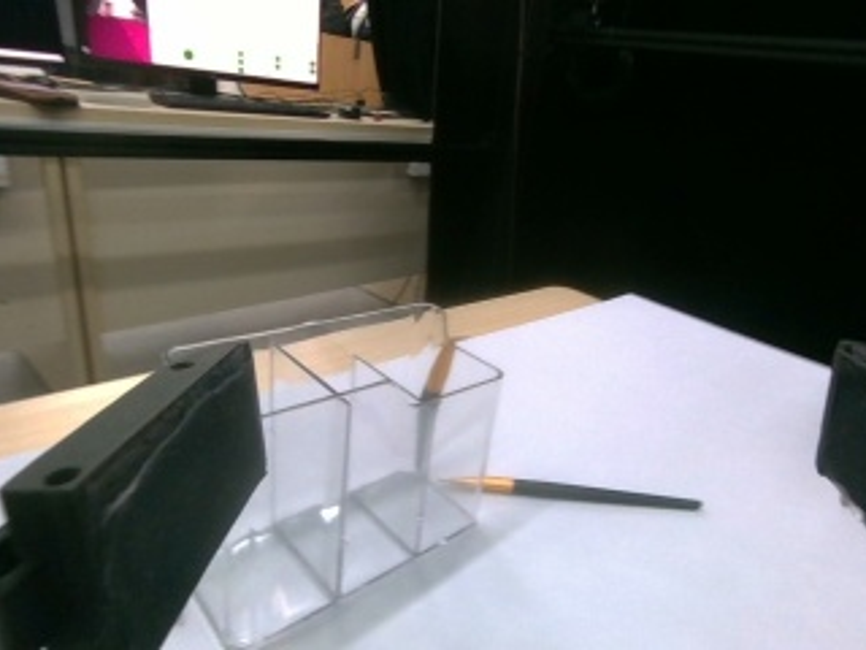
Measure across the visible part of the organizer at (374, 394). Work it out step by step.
Actual span ≈ 11.2 cm
Opposite edges: (320, 323), (364, 582)
Apparent span = √((364 - 320)² + (582 - 323)²) = 263 px
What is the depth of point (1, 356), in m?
1.203
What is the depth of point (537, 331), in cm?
55.4
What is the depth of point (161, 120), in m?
1.259
